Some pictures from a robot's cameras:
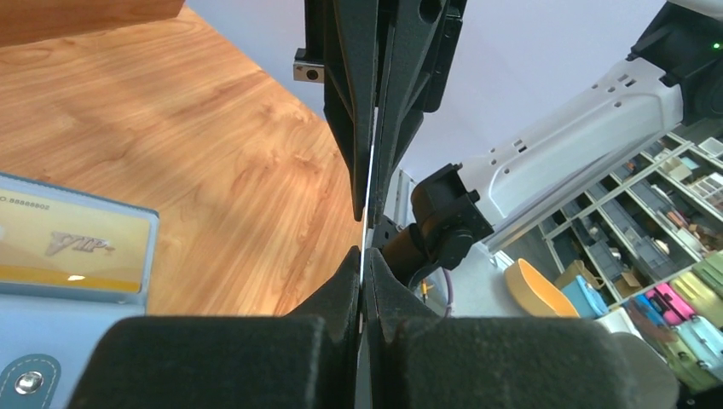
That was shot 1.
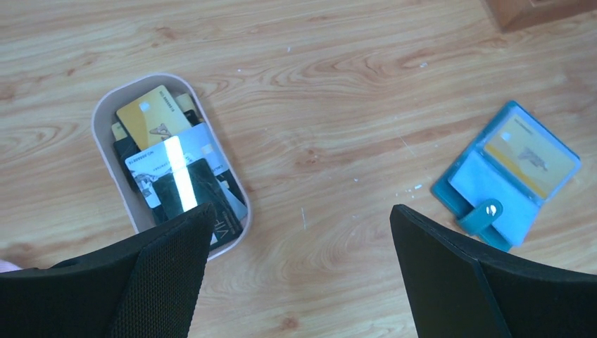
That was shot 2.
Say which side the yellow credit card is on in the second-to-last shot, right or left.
left
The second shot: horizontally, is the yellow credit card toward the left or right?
left
